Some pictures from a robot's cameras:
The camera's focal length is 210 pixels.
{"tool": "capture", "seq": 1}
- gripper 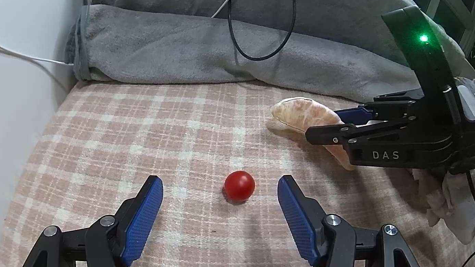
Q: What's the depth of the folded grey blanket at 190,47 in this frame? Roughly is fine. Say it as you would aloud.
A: Twenty-five centimetres
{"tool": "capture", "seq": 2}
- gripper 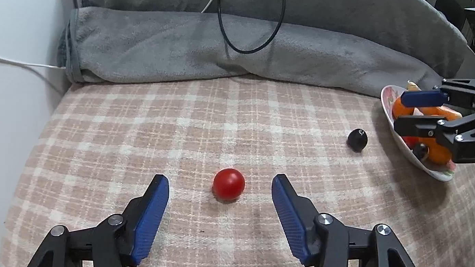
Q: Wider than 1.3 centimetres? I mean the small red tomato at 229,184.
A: Yes
